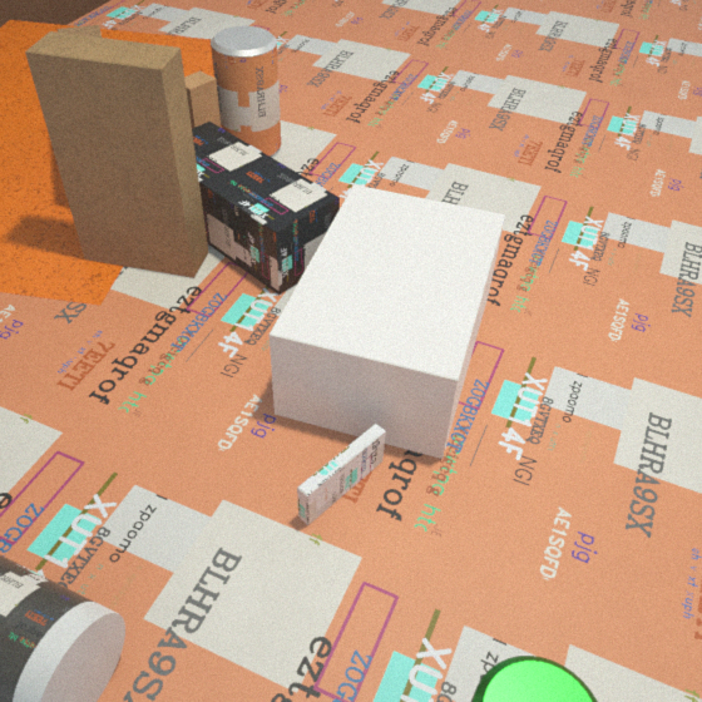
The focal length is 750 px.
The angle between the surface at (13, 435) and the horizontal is 0°.
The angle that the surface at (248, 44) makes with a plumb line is 89°.
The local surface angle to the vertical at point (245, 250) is 0°.
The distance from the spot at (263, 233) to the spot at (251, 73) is 212 mm.
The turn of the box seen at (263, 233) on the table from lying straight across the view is 44°.
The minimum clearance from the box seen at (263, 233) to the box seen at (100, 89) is 8 mm.
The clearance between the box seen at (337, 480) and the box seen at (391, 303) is 12 mm.
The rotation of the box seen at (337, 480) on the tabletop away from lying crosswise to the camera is 46°.
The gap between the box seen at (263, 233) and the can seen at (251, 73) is 43 mm.
